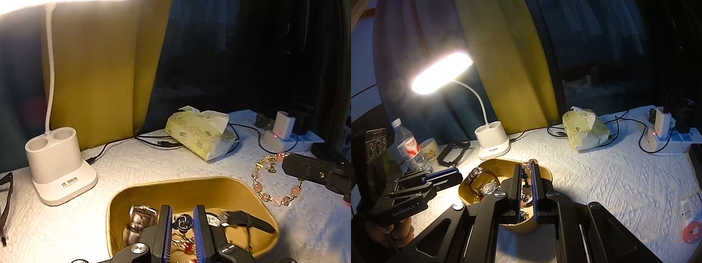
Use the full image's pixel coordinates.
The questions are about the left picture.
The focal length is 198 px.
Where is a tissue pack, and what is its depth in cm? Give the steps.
Pixel: (200, 134)
Endpoints: (189, 149), (216, 111)
Span in the image = √((216 - 189)² + (149 - 111)²) = 47 px
Real span ≈ 9.0 cm
Depth = focal length × real span / span in the image = 198 × 9.0 / 47 = 37.9 cm
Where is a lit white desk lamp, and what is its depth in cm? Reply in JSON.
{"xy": [59, 170], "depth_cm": 26.4}
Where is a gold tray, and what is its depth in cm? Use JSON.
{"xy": [248, 195], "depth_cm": 22.6}
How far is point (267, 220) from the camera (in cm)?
19.3
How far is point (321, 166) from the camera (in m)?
0.134
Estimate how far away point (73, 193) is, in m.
0.251
